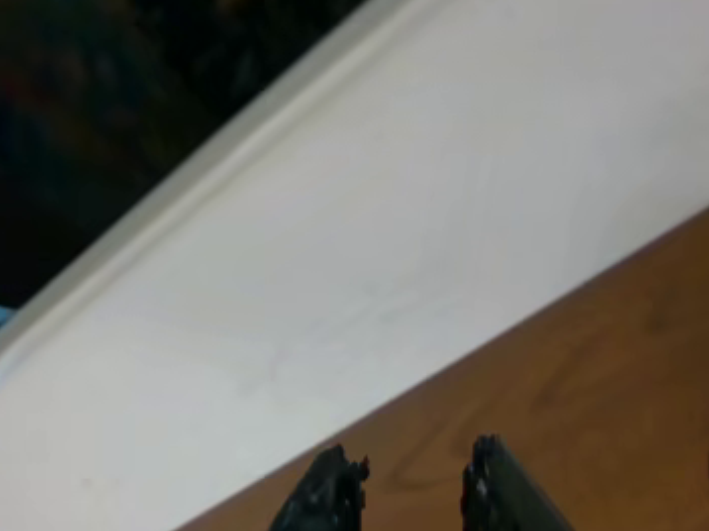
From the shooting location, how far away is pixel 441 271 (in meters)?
0.675

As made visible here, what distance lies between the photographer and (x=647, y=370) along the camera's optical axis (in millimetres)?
606

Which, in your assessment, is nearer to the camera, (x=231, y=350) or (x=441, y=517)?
(x=441, y=517)

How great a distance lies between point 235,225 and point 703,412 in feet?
1.472

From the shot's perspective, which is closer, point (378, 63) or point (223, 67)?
point (378, 63)

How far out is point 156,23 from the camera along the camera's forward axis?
2.108m

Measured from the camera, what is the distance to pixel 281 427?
2.684 ft

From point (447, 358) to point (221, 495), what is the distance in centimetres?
38.3

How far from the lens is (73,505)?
887 mm

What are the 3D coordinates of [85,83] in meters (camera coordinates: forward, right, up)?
(1.901, -0.765, 0.520)

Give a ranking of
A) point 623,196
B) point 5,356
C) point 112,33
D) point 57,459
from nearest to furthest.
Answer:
1. point 623,196
2. point 5,356
3. point 57,459
4. point 112,33

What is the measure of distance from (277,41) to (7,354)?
5.141 ft

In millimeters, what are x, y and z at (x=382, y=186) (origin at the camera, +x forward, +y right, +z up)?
(602, 27, 72)

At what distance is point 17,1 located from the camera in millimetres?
1823

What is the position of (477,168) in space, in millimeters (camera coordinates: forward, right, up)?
(598, 114, 89)

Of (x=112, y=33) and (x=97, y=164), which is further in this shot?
(x=112, y=33)

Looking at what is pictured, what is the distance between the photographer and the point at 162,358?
72.1cm

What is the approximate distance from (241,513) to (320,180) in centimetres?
51.6

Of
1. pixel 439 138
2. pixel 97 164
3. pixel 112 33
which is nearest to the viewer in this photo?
pixel 439 138

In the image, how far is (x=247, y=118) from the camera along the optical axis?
1.910 ft

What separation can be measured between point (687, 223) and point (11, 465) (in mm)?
831

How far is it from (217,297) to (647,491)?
1.436 feet

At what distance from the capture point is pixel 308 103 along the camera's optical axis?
550 mm
